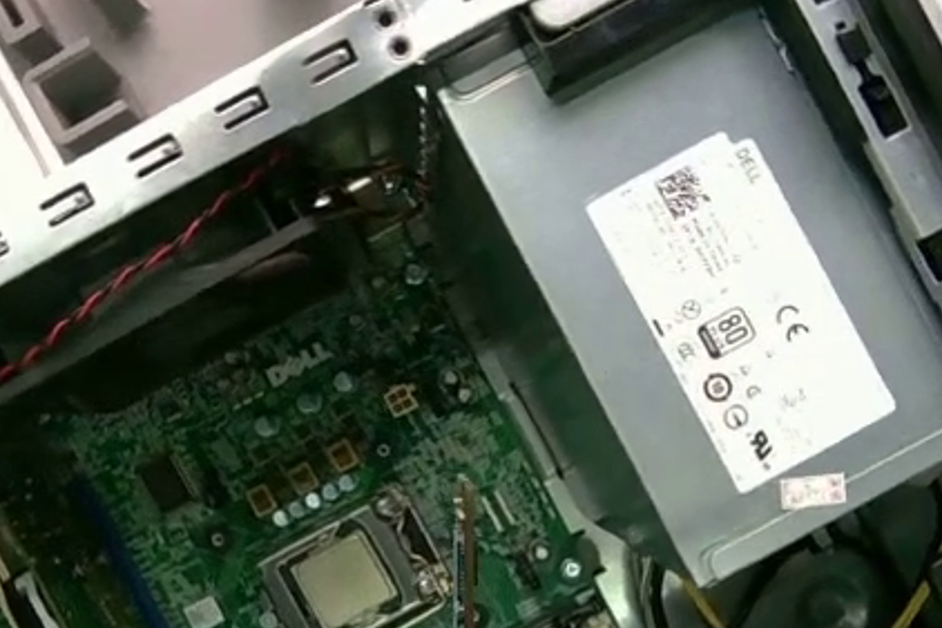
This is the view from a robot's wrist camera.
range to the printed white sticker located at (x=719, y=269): 21 centimetres
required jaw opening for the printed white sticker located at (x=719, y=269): 4 centimetres
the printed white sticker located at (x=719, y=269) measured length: 8 centimetres
